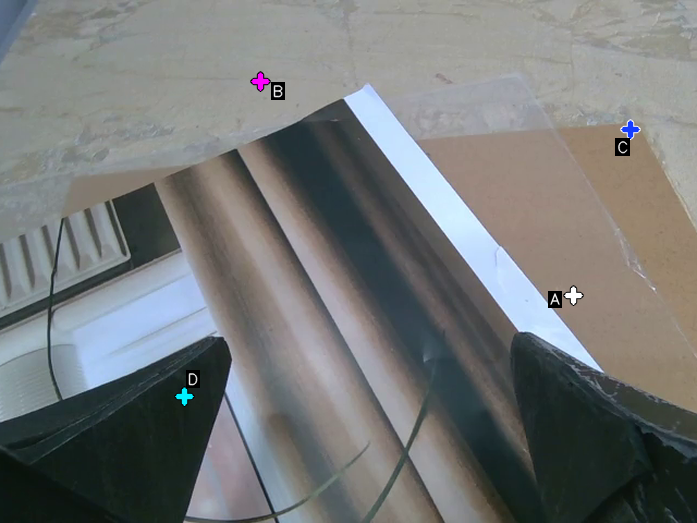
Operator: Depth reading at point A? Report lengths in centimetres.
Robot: It's about 19.3 cm away.
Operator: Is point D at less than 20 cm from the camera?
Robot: yep
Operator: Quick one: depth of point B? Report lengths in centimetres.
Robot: Looks like 29.0 cm.
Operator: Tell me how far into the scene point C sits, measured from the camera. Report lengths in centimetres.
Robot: I'd estimate 24.0 cm.
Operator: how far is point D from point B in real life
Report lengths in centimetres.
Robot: It's about 22.2 cm.
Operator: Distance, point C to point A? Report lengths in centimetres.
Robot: My estimate is 11.3 cm.
